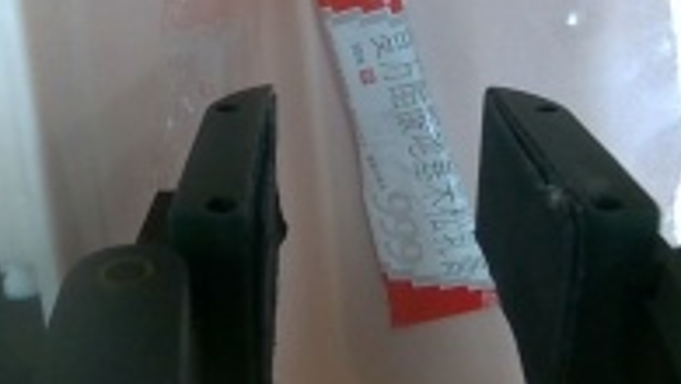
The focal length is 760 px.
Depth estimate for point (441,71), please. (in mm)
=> Approximately 197 mm.
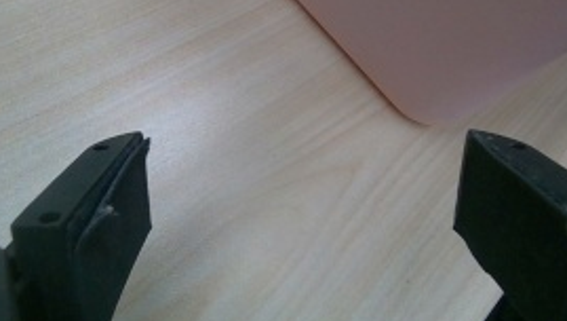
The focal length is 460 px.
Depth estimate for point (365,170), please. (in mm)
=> Approximately 191 mm.
